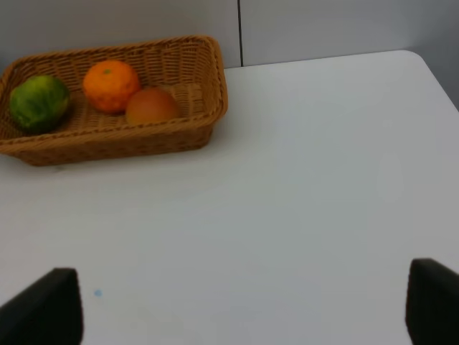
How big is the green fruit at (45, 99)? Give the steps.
Actual size ≈ 7.5 cm
Edges: (15, 121), (65, 87)
Size in the image = √((65 - 15)² + (121 - 87)²) = 60 px
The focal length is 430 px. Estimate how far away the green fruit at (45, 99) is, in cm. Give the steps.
Depth = focal length × actual size / size in the image = 430 × 7.5 / 60 = 53.8 cm
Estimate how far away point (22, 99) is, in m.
0.529
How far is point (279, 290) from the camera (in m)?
0.410
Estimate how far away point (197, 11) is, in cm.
59.2
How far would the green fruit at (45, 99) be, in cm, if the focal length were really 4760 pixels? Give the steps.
Depth = focal length × actual size / size in the image = 4760 × 7.5 / 60 = 595.0 cm
